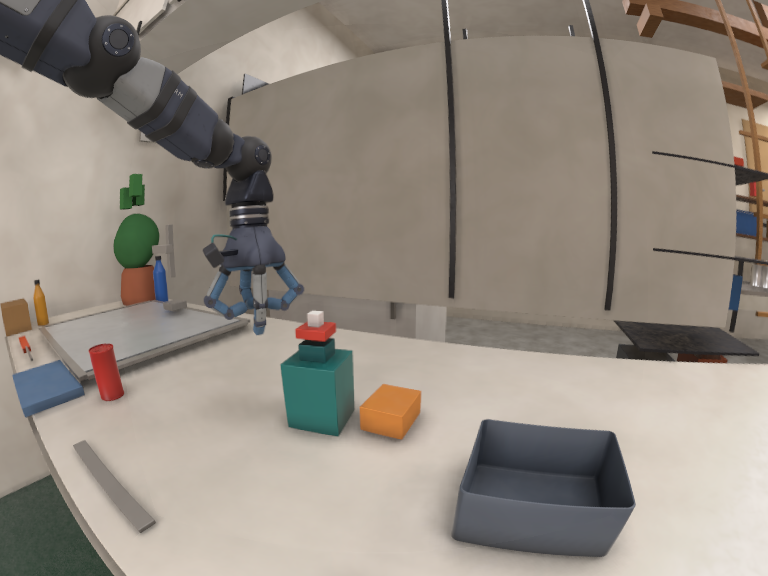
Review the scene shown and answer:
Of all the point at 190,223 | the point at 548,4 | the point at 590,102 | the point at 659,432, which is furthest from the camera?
the point at 548,4

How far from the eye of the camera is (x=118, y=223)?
1.600 metres

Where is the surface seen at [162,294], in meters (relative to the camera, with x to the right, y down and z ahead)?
(-1.150, 0.034, 1.486)

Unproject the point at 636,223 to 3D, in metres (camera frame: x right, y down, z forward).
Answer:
(1.189, -0.304, 1.253)

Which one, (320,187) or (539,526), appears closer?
(539,526)

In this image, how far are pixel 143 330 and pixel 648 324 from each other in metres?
2.653

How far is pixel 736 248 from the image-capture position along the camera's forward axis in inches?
115.72

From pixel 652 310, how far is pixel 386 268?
4.662ft

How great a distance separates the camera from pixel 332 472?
1.477 feet

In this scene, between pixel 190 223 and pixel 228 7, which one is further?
pixel 190 223

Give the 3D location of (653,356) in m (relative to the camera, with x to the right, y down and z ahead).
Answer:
(1.570, 0.399, 1.491)

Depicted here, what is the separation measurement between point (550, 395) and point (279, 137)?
6.813 ft

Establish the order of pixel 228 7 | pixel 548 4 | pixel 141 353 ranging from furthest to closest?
pixel 548 4, pixel 228 7, pixel 141 353

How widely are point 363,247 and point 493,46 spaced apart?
132.3 cm

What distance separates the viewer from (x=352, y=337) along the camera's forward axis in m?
1.095

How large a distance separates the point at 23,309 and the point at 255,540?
63.28 inches

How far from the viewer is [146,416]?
534mm

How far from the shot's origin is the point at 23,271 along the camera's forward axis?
1038mm

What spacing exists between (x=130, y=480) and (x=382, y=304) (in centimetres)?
179.6

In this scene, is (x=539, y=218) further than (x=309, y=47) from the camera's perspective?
No

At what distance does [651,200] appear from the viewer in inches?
47.25

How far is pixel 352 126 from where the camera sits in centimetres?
175.7

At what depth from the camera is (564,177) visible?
4.486ft
